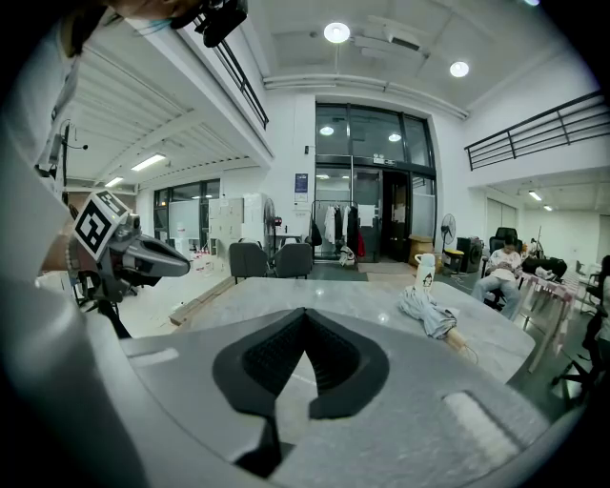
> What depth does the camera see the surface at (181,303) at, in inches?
~65.1 in
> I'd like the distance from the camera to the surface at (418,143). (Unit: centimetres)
~296.5 cm
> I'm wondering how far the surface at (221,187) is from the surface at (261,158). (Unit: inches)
~53.5 in
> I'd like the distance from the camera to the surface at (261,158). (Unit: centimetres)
~263.3 cm
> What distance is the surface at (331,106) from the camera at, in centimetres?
~301.8 cm
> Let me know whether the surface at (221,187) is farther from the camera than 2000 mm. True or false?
True
